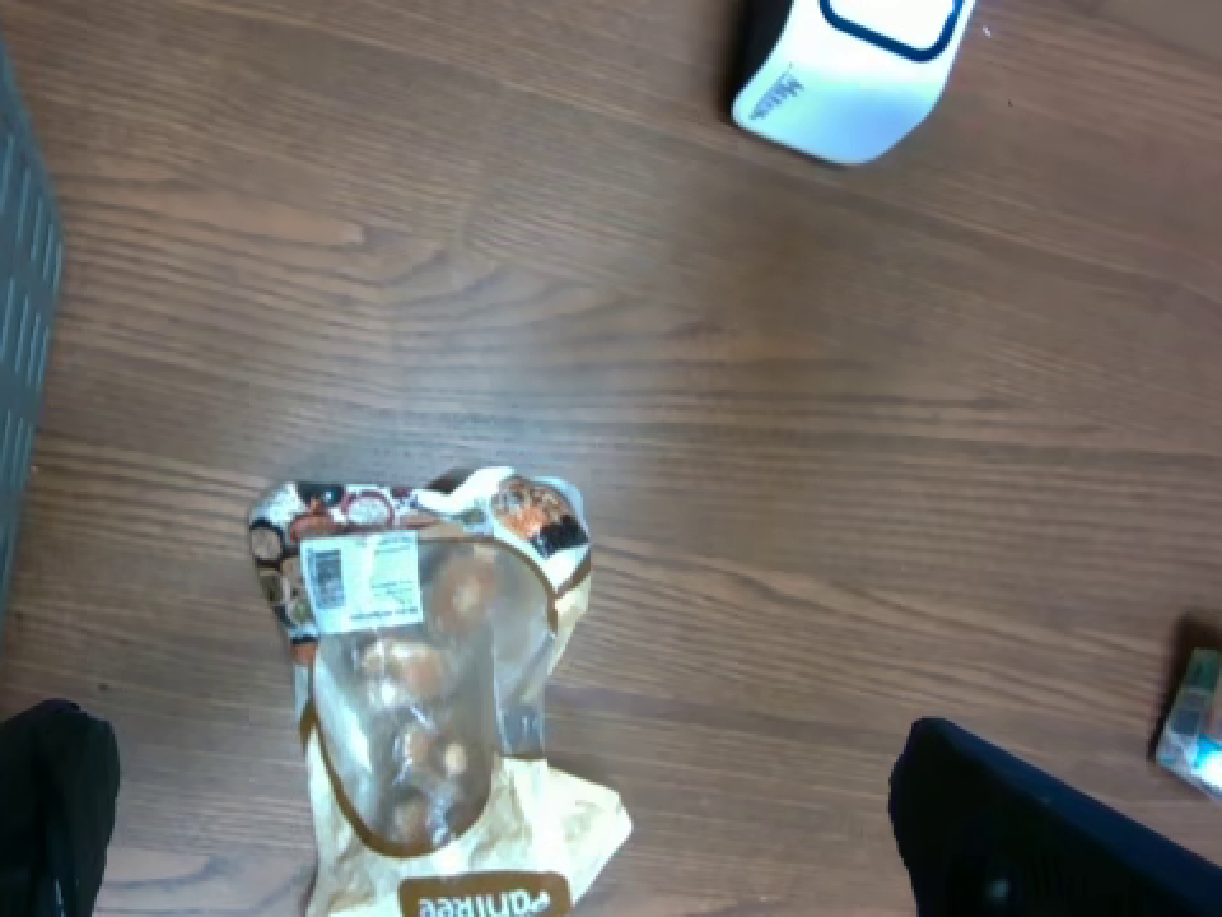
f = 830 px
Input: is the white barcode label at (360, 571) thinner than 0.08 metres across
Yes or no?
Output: yes
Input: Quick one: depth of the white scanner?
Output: 0.381 metres
